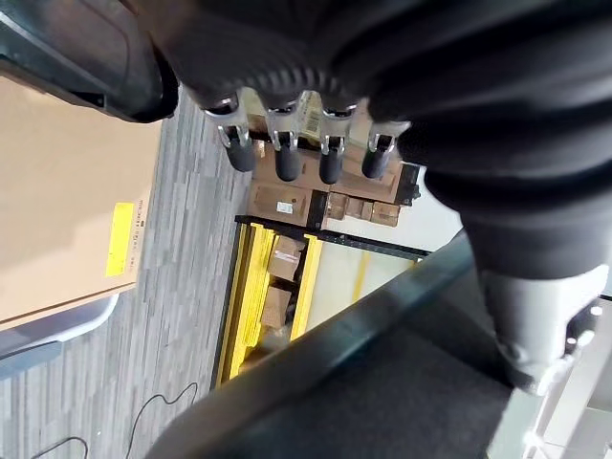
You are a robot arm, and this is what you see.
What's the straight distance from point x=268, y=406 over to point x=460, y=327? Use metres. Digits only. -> 0.100
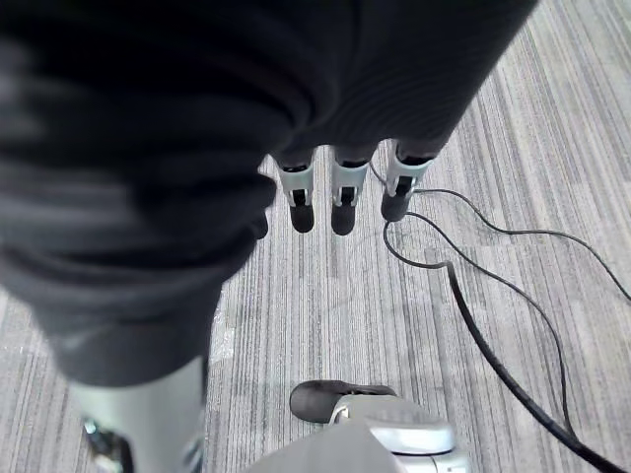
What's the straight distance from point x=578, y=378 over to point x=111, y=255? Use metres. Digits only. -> 0.761
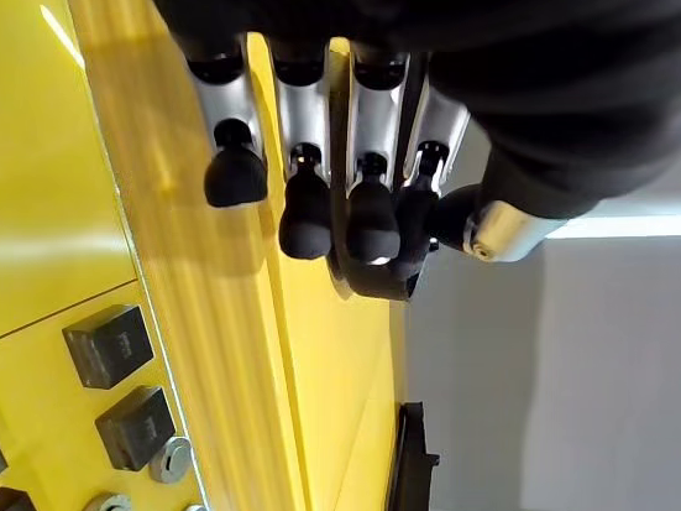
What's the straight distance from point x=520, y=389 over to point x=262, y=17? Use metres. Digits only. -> 0.828
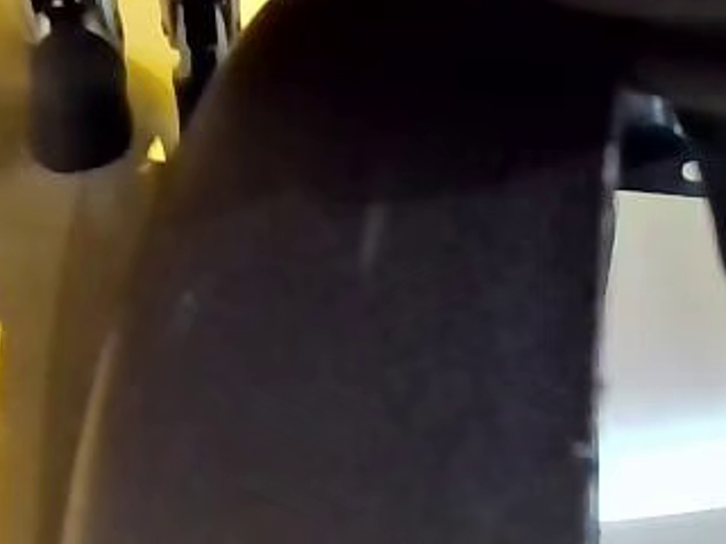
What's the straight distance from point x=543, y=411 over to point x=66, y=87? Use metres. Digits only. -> 0.083
